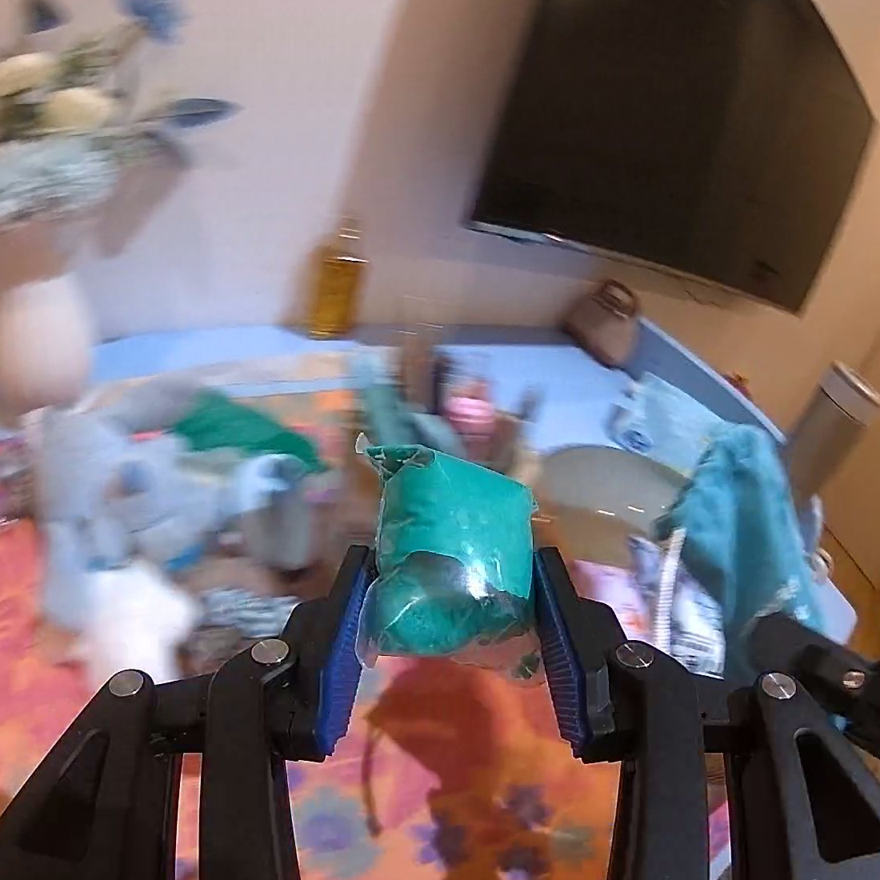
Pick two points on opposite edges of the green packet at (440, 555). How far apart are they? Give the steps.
Physical size: about 3.5 cm
Endpoints: (377, 554), (531, 557)
Size in the image = sqrt((531 - 377)^2 + (557 - 554)^2) = 154 px
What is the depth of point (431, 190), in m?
0.484
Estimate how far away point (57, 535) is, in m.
0.195
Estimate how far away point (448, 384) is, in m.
0.240
